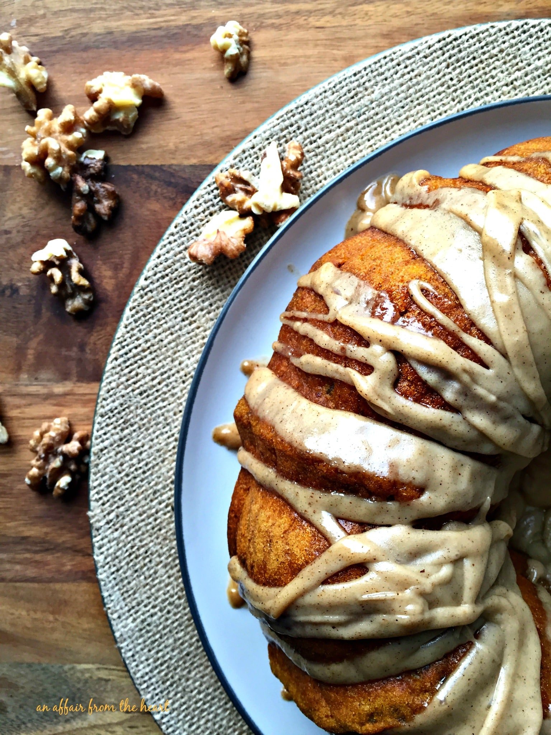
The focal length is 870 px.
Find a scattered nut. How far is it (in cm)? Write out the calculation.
Location: (267, 187)
Opposite edges: (227, 206), (303, 159)
Span in the image = sqrt((303 - 227)^2 + (206 - 159)^2) = 89 px
Physical span ≈ 3.5 cm
Depth = focal length * physical span / span in the image = 870 * 3.5 / 89 = 34.2 cm
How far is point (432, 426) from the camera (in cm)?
26.7
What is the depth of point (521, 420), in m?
0.276
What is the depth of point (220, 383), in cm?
34.6
